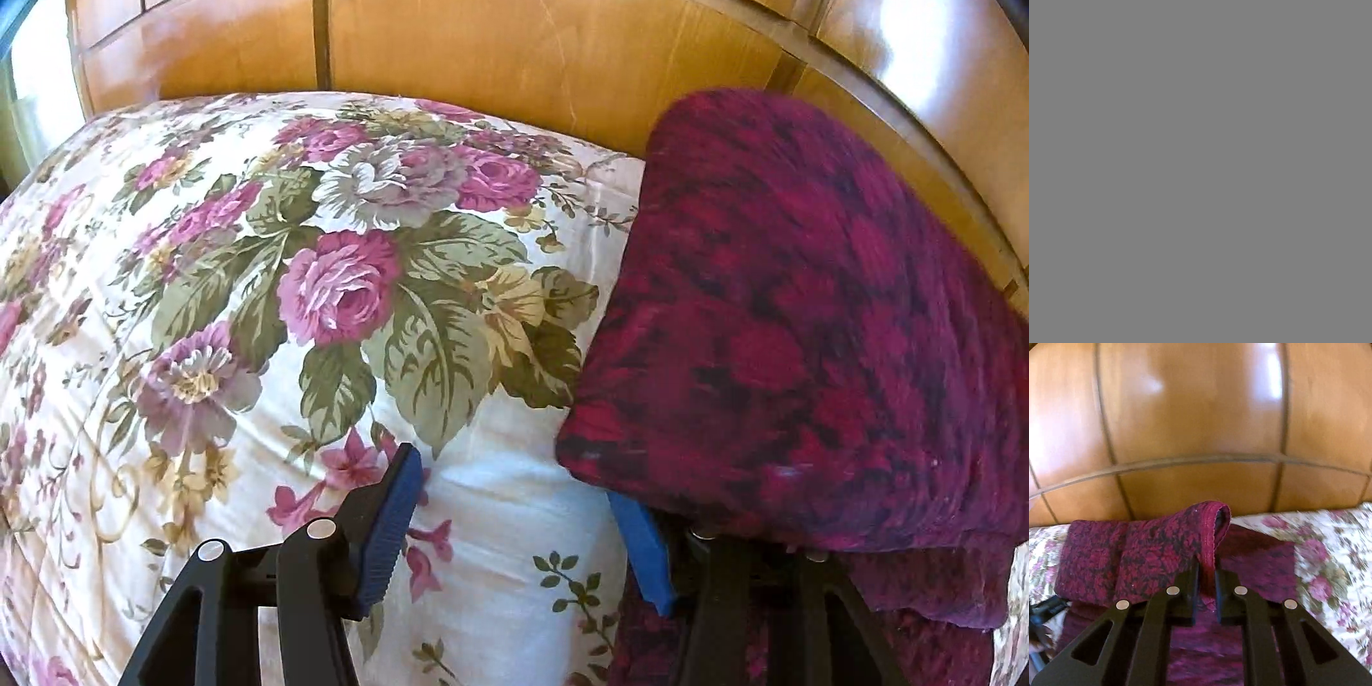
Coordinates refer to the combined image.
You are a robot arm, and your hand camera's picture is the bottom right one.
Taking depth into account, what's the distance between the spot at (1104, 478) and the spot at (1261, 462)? 34.4 centimetres
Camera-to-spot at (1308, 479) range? 32.3 centimetres
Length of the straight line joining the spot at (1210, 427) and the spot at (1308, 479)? 25.8 centimetres
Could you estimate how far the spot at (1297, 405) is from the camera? 21.9 centimetres
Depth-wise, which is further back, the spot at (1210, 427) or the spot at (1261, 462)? The spot at (1261, 462)
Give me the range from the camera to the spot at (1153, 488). 34.2 centimetres
